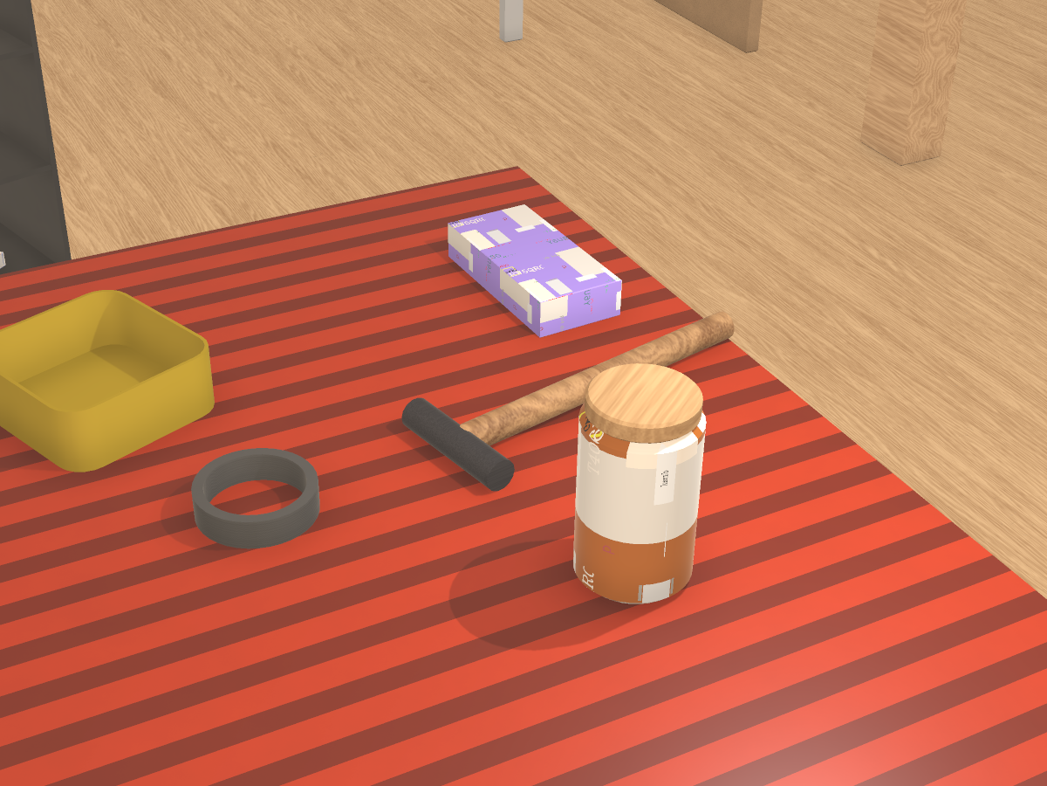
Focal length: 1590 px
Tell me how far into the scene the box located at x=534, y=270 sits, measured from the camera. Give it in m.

It's about 1.43 m away.

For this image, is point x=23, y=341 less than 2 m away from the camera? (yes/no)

yes

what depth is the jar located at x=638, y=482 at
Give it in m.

1.04 m or so.

